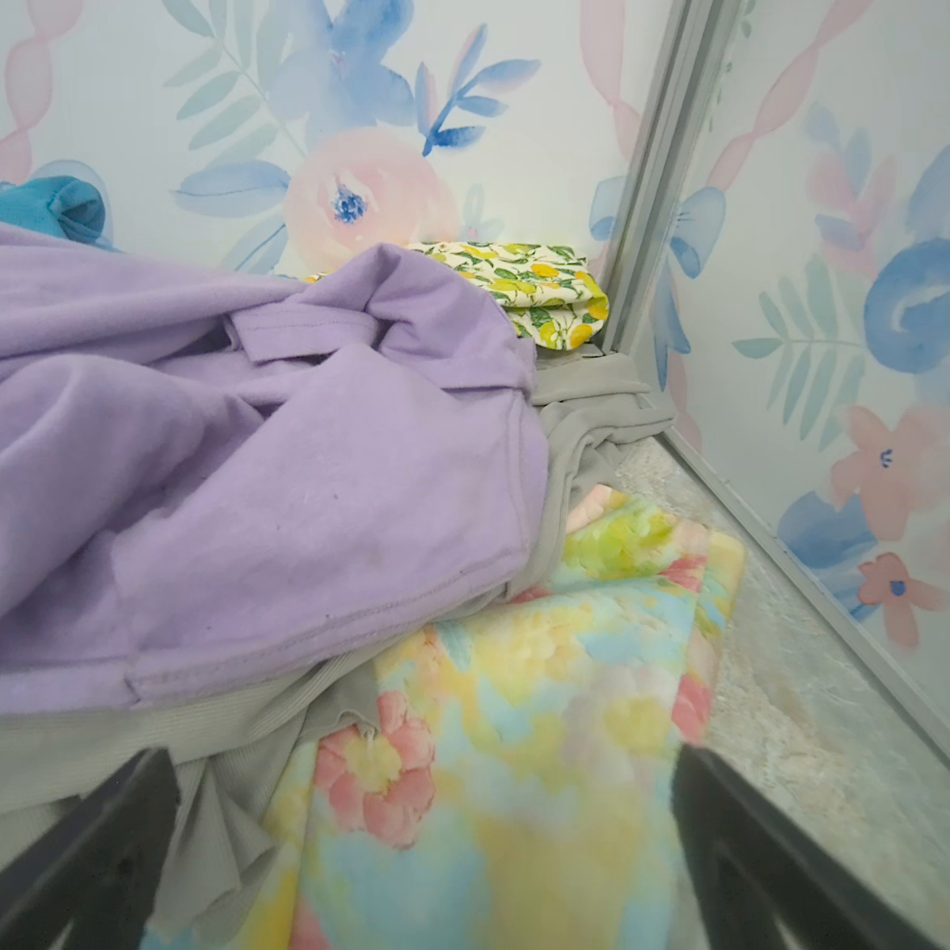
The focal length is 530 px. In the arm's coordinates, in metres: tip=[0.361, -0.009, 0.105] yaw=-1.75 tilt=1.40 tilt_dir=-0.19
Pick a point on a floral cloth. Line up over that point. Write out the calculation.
Floral cloth: pixel (511, 741)
Spot straight below the gripper: (399, 935)
Offset right in the image ≈ 0.037 m
Offset up in the image ≈ 0.049 m
Image right, in the arm's axes = (cos(yaw), sin(yaw)) = (cos(-1.75), sin(-1.75)) = (-0.178, -0.984)
Image up, in the arm's axes = (-sin(yaw), cos(yaw)) = (0.984, -0.178)
Move = offset right · image right + offset up · image up = 0.037 · (-0.178, -0.984) + 0.049 · (0.984, -0.178) = (0.042, -0.045) m
Goal = tip + move = (0.361, -0.009) + (0.042, -0.045) = (0.403, -0.054) m
Distance to move = √(0.042² + (-0.045)²) = 0.062 m
Lined up before moving (within 0.02 m)? 0.062 ≥ 0.02, so no
